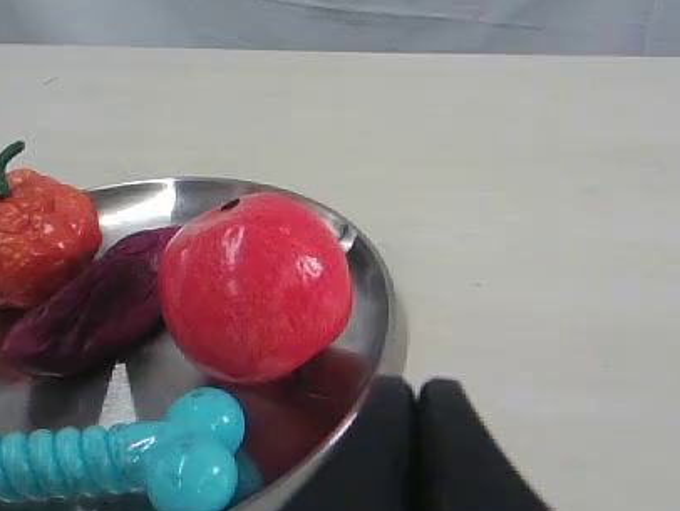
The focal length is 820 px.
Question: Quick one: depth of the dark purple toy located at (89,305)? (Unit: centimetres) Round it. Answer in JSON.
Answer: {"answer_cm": 39}

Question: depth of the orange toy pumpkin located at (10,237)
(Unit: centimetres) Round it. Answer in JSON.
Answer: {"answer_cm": 41}

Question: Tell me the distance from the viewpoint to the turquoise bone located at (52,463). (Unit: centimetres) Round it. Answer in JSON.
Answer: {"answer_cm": 33}

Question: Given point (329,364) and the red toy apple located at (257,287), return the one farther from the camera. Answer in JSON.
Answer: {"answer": "point (329,364)"}

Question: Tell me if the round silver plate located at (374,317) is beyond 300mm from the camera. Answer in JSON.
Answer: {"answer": true}

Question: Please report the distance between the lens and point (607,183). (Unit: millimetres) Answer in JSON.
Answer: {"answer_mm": 485}

